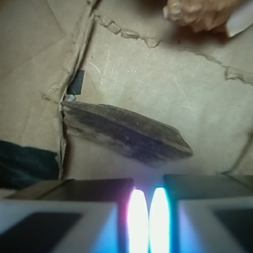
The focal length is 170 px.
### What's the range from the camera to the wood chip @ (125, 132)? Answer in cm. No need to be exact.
I'd say 9 cm.

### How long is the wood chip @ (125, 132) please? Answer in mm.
It's 74 mm long.

